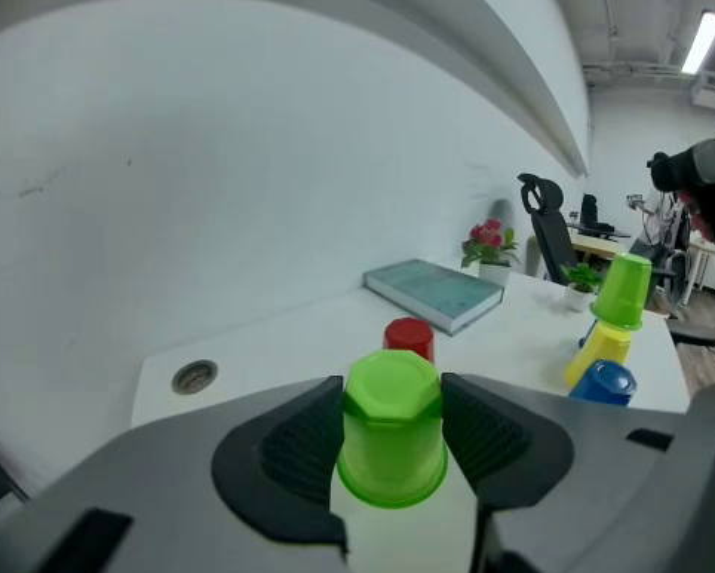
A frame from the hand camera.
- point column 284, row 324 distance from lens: 38.5 cm.
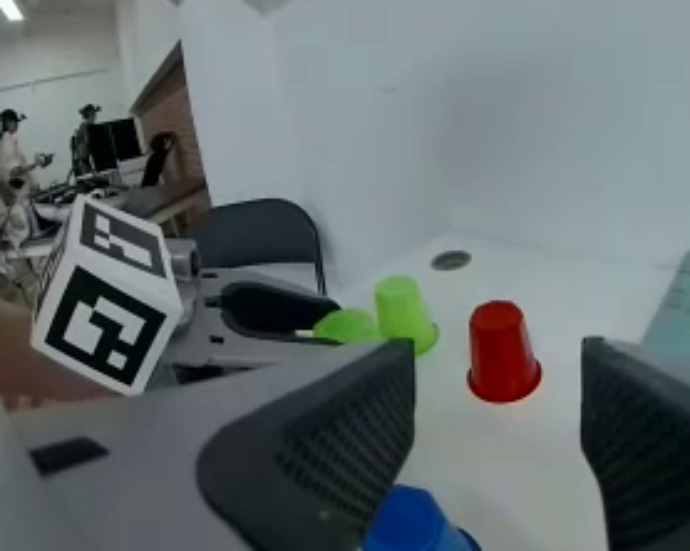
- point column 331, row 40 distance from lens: 78.2 cm.
